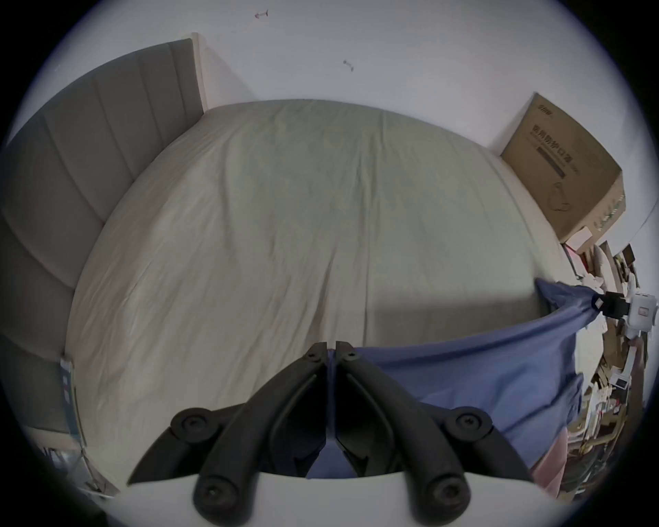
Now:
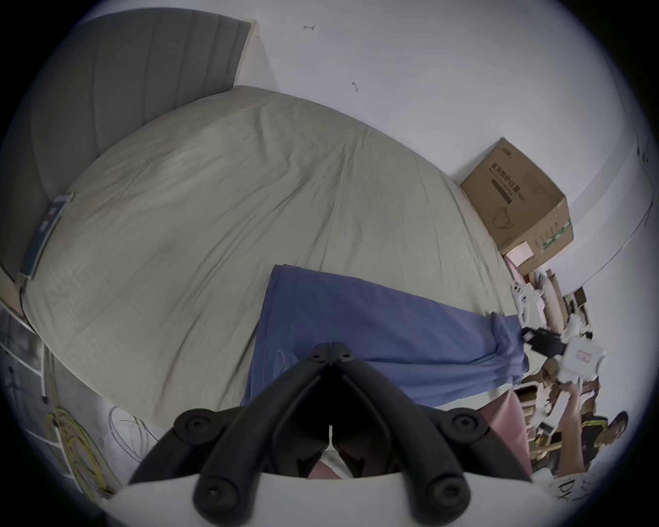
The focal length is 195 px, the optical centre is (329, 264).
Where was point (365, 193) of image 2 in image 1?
[408, 268]
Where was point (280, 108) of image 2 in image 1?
[260, 128]
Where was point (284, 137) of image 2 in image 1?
[264, 191]
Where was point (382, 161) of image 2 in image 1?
[417, 171]
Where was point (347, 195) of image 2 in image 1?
[381, 294]
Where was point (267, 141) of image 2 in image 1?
[239, 215]
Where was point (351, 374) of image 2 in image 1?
on the gripper
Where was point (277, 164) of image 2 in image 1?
[258, 271]
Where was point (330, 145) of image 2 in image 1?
[338, 175]
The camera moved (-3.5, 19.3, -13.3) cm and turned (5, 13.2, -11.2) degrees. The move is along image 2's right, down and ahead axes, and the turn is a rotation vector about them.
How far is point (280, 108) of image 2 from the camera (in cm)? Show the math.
Match in image 1: (260, 128)
Lens distortion: too large to triangulate
Depth by eye ≈ 53.6 cm
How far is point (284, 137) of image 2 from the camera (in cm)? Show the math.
Match in image 1: (264, 191)
Lens distortion: too large to triangulate
Depth by eye ≈ 40.3 cm
